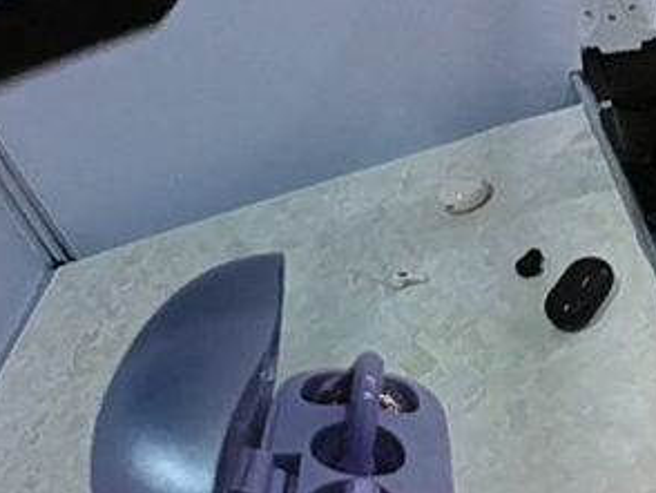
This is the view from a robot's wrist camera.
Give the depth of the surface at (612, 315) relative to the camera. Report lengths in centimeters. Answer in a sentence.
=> From the viewpoint of this photo, the surface at (612, 315) is 52.9 centimeters away.
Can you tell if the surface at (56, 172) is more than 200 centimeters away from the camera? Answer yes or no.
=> no
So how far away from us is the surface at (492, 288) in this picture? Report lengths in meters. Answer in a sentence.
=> From where the picture was taken, the surface at (492, 288) is about 0.611 meters away.
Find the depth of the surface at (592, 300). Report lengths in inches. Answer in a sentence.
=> In camera coordinates, the surface at (592, 300) has a depth of 21.0 inches.
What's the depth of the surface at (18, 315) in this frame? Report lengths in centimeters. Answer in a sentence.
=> The distance between the lens and the surface at (18, 315) is 95.9 centimeters.
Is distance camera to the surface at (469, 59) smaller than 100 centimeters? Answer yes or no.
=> yes
